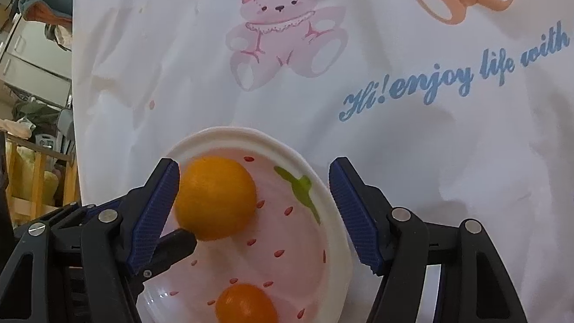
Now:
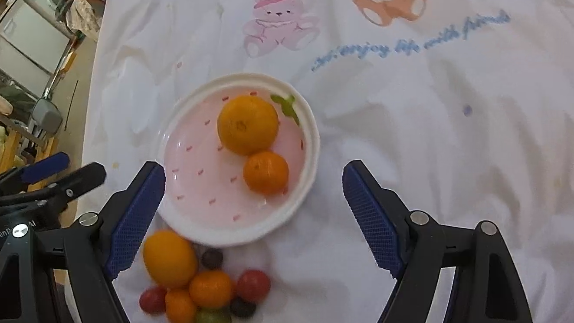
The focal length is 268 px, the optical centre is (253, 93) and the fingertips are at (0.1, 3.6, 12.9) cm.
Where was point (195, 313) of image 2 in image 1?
out of view
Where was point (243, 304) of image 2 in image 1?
out of view
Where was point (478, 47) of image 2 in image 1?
out of view
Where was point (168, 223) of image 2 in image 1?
out of view
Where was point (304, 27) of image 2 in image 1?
[322, 29]
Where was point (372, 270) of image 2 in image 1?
out of view
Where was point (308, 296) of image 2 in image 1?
out of view
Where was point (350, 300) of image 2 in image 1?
out of view
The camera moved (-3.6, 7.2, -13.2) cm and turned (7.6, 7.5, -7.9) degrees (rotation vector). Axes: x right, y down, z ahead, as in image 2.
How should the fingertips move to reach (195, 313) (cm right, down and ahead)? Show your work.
In image 1: out of view, so can't triangulate
Depth ≈ 18.5 cm
Right of the camera ≈ -5.6 cm
Down from the camera ≈ 20.7 cm
Offset = (right, down, depth) − fingertips = (-5.6, 20.7, 18.5) − (0.1, 3.6, 12.9) = (-5.7, 17.1, 5.6) cm
If I closed now, would that point be between the fingertips? no
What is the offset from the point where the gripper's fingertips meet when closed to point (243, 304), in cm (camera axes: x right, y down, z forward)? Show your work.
In image 1: out of view, so can't triangulate
Depth ≈ 18.2 cm
Right of the camera ≈ -0.9 cm
Down from the camera ≈ 18.5 cm
Offset = (right, down, depth) − fingertips = (-0.9, 18.5, 18.2) − (0.1, 3.6, 12.9) = (-1.0, 14.9, 5.3) cm
If I closed now, would that point be between the fingertips? no
